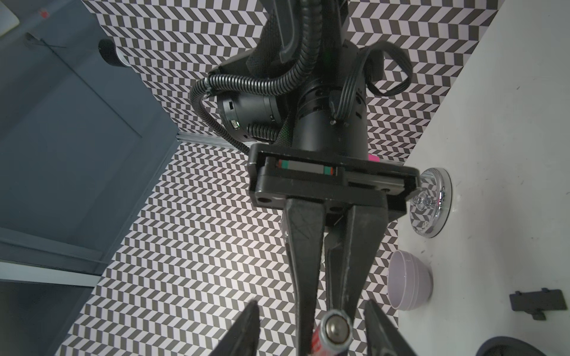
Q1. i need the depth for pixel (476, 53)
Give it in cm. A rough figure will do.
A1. 34

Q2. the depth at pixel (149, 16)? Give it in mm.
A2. 495

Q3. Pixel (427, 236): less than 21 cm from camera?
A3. Nope

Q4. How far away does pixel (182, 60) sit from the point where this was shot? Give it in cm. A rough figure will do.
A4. 58

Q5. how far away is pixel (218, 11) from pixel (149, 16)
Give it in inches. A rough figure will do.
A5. 8

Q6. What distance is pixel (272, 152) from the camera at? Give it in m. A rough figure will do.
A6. 0.10

